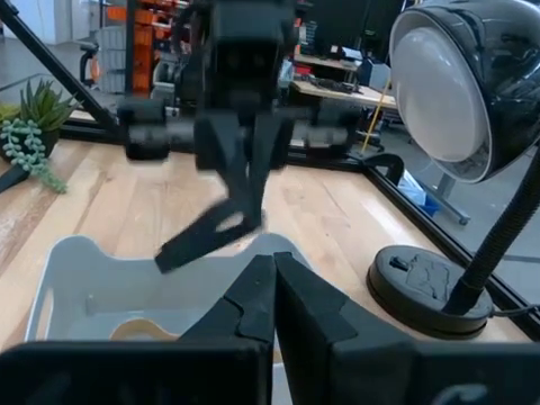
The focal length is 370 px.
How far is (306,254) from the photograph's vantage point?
0.466 m

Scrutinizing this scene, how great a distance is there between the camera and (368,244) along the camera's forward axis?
52.5 centimetres

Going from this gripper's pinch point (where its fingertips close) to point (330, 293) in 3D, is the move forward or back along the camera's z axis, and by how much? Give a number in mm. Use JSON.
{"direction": "back", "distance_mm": 33}

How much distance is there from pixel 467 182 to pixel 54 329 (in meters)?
0.310

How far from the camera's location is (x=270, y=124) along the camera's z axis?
260mm

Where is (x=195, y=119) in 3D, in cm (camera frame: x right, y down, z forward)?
(-5.4, -6.0, 25.8)

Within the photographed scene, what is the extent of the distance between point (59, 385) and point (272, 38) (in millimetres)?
241

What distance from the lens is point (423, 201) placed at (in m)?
2.594

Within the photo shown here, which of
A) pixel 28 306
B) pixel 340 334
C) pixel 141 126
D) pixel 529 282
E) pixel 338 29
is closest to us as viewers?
pixel 340 334

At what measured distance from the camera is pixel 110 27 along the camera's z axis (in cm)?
242.8

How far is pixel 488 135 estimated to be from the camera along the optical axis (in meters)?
0.227

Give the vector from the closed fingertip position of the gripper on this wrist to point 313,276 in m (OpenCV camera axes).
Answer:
(0.010, -0.002, -0.023)

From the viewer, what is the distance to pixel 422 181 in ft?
10.571

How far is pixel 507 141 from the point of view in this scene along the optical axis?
231 millimetres

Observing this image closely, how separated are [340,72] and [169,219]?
3564 millimetres

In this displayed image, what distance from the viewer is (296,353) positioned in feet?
0.254

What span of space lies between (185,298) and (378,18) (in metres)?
4.393

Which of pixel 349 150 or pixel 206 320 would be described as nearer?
pixel 206 320

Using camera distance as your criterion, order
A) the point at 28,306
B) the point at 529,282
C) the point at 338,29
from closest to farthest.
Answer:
the point at 28,306 → the point at 529,282 → the point at 338,29

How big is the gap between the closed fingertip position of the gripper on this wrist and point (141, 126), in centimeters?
19.2

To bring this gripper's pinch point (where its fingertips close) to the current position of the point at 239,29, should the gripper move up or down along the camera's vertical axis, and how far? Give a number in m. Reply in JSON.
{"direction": "up", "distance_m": 0.131}

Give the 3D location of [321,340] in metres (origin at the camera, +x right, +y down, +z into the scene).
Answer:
(0.008, 0.023, 0.061)

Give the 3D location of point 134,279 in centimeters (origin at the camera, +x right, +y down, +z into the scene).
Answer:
(-11.5, 6.5, 29.9)

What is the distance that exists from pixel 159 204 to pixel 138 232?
0.078 meters

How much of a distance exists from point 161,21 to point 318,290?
8.454 feet

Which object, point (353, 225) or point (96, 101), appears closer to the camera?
point (353, 225)
